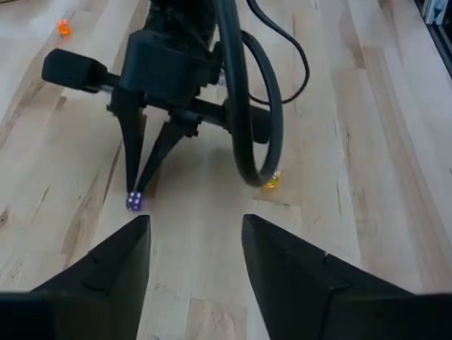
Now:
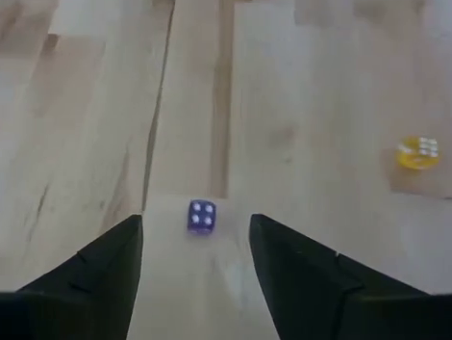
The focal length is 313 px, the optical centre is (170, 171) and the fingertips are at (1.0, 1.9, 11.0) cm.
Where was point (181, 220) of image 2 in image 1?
[124, 204]
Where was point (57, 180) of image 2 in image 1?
[56, 182]
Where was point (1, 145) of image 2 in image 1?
[25, 161]
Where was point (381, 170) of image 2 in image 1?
[249, 187]
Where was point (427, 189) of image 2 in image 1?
[274, 199]
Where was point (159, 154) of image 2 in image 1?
[117, 172]
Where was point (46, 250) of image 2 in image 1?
[45, 220]
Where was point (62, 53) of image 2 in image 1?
[67, 109]
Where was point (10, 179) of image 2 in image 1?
[28, 179]
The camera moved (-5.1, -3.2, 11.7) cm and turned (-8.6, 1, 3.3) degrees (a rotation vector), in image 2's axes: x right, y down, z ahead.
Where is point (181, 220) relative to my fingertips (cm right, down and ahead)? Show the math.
In image 1: (124, 204)
Lens distortion: small
Without the rotation = (124, 204) rotated by (8.6, -1, -3.3) degrees = (119, 160)
Shift in x = 119 - 181 = -62 px
Pixels from centre = 119 - 170 = -51 px
Depth = (focal length * move right - pixels from centre * move ahead) / shift = (313 * (-5.1) - (-51) * 11.7) / (-62) = (-1596.3 - (-596.7)) / (-62) = -999.6 / (-62) = 16.1 cm
Right of the camera = (x - centre x) * depth / focal length = (181 - 170) * 16.1 / 313 = 0.6 cm
Down from the camera = (y - centre y) * depth / focal length = (220 - 171) * 16.1 / 313 = 2.5 cm
Offset = (right, down, depth) - fingertips = (0.6, 2.5, 16.1) - (1.0, 1.9, 11.0) = (-0.4, 0.6, 5.1) cm
Is that point where the fingertips would close? no
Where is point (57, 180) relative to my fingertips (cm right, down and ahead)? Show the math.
In image 1: (56, 182)
Lens distortion: small
Without the rotation = (56, 182) rotated by (8.6, -1, -3.3) degrees = (49, 142)
Shift in y = 142 - 180 = -38 px
Pixels from centre = 142 - 171 = -29 px
Depth = (focal length * move down - pixels from centre * move ahead) / shift = (313 * (-3.2) - (-29) * 11.7) / (-38) = (-1001.6 - (-339.3)) / (-38) = -662.3 / (-38) = 17.4 cm
Right of the camera = (x - centre x) * depth / focal length = (57 - 170) * 17.4 / 313 = -6.3 cm
Down from the camera = (y - centre y) * depth / focal length = (180 - 171) * 17.4 / 313 = 0.5 cm
Offset = (right, down, depth) - fingertips = (-6.3, 0.5, 17.4) - (1.0, 1.9, 11.0) = (-7.3, -1.4, 6.4) cm
Is that point where the fingertips would close? no
